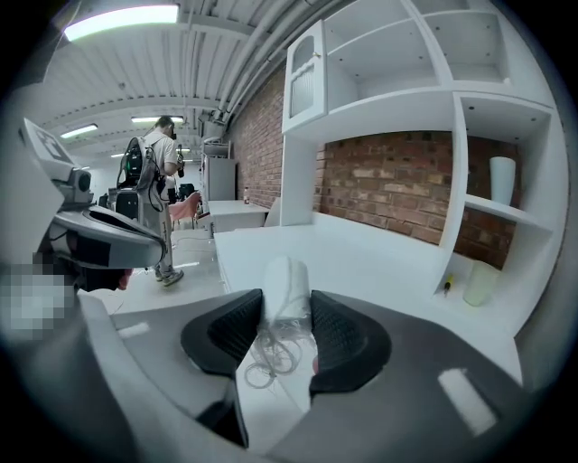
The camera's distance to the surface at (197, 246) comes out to 80.9 in.
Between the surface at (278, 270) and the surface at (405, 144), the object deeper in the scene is the surface at (405, 144).
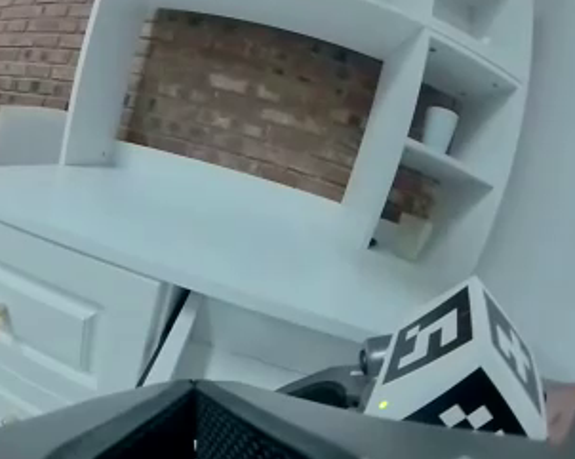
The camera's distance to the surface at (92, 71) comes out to 20.5 in.
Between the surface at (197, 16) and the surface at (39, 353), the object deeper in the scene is the surface at (197, 16).
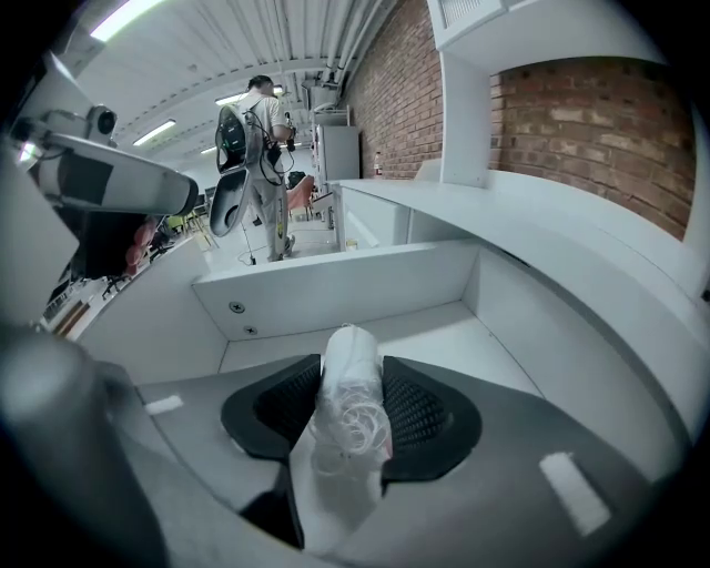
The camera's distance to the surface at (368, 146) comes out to 72.2 in.
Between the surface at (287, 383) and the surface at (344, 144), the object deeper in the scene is the surface at (344, 144).
